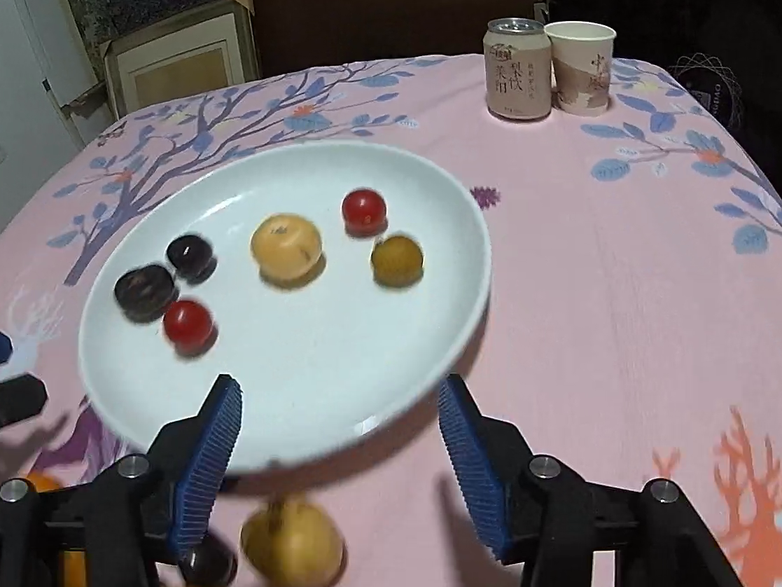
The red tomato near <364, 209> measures 28 mm across.
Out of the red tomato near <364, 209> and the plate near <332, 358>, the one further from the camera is the red tomato.
